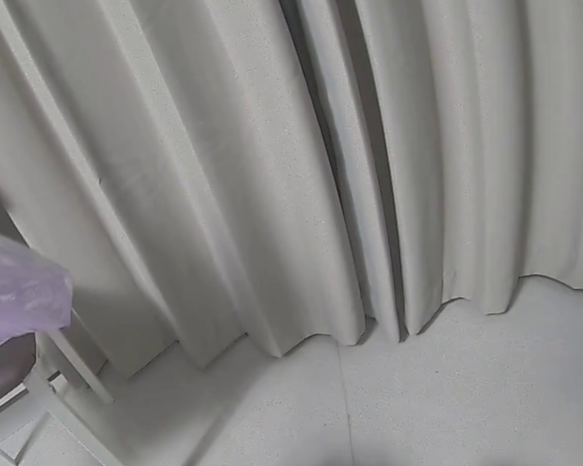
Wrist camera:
Prompt: Tell me if pixel 361,393 is nearer to the camera than 0.3 m. (yes/no)
Response: no

Prompt: Is it the case that pixel 481,104 is closer to the camera than pixel 92,221? (yes/no)
Response: yes

Prompt: Verify: pixel 241,20 has smaller depth from the camera than pixel 84,454. (yes/no)
Response: yes

